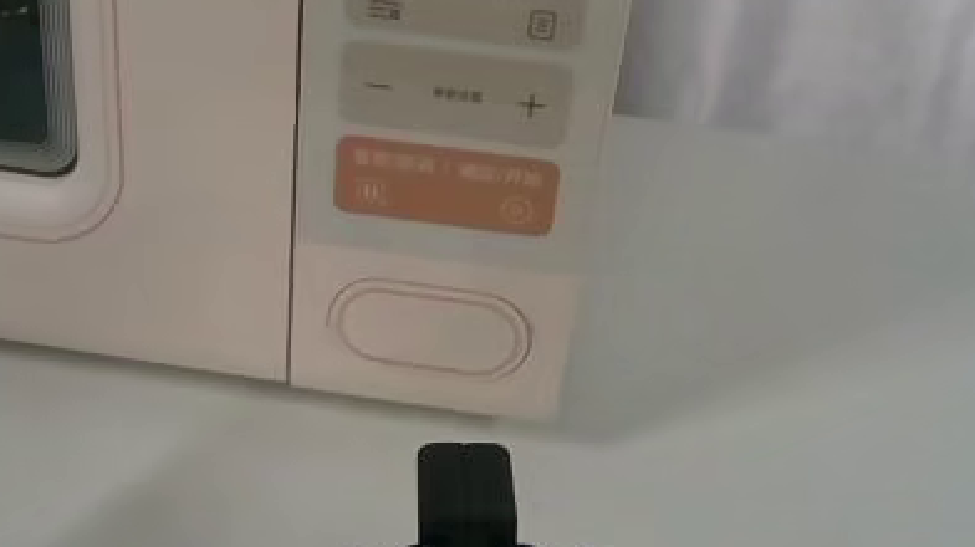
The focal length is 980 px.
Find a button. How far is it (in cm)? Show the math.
Location: (441, 329)
Opposite edges: (329, 312), (528, 343)
Apparent span = √((528 - 329)² + (343 - 312)²) = 201 px
True span ≈ 5.7 cm
Depth = focal length · true span / apparent span = 980 · 5.7 / 201 = 27.8 cm
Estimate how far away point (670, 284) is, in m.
0.389
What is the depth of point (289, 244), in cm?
27.4
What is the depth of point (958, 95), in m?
0.584
